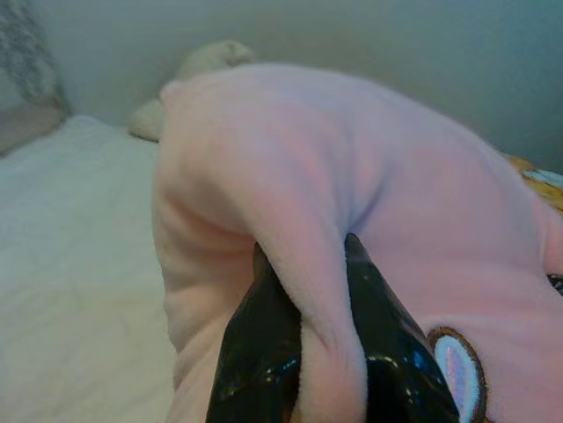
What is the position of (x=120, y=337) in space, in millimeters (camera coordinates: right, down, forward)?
(-181, 140, 396)

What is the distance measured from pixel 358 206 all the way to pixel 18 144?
98.7cm

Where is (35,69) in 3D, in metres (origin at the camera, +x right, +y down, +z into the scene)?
(-0.663, -0.378, 0.951)

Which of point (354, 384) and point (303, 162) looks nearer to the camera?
point (354, 384)

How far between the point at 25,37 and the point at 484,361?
120.0cm

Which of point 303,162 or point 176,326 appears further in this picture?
point 176,326

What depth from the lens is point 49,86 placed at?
1.004 m

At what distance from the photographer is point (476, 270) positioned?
4.55 inches

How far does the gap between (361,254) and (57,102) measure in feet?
4.009

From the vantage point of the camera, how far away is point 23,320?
397mm

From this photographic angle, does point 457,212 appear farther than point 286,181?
Yes

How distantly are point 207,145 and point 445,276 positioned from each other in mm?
80

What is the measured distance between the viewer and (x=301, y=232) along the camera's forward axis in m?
0.064

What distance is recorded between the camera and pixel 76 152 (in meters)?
0.843

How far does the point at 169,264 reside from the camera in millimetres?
130

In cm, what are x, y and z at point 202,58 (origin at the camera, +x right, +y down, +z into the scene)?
(-22.9, -42.8, 100.5)

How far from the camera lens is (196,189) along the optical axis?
0.307 ft

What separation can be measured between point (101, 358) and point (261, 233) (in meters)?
0.383

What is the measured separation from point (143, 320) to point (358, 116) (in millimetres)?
388

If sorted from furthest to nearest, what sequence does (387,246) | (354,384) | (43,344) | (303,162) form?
(43,344) > (387,246) > (303,162) > (354,384)

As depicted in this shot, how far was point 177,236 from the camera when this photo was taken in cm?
11.7

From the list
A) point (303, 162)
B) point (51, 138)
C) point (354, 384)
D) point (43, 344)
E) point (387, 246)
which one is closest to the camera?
point (354, 384)

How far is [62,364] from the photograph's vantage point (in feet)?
1.168
